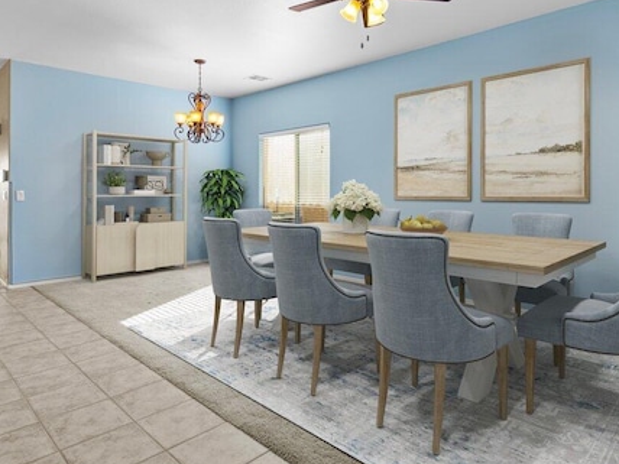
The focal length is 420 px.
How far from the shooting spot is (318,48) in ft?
15.1

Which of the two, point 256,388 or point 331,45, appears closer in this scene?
point 256,388

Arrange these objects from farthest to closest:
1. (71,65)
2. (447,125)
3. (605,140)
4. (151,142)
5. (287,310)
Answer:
(151,142), (71,65), (447,125), (605,140), (287,310)

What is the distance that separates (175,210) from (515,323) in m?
5.38

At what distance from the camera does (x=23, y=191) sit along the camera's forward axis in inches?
208

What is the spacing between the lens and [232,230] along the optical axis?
2.87 m

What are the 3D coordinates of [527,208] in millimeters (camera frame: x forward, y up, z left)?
(3922, 226, -2075)

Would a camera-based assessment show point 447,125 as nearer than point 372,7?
No

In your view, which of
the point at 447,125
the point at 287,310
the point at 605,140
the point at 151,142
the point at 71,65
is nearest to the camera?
the point at 287,310

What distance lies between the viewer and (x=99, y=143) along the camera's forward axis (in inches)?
231

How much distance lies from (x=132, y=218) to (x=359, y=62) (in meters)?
3.78

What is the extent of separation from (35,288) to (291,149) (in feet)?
12.3

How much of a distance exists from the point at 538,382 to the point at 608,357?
0.76 metres

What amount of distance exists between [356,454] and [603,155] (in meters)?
3.20

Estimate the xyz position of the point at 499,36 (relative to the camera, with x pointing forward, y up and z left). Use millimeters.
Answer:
(3953, 1915, -1865)

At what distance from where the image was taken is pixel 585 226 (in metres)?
3.58

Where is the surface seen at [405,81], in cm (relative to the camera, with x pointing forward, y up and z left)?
(476, 175, -112)

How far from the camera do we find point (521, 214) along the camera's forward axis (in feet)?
11.2

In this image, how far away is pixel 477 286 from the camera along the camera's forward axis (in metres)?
2.50

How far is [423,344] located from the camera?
1864 millimetres

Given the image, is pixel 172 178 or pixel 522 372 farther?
pixel 172 178

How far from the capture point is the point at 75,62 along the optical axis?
518cm

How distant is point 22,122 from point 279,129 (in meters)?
3.28
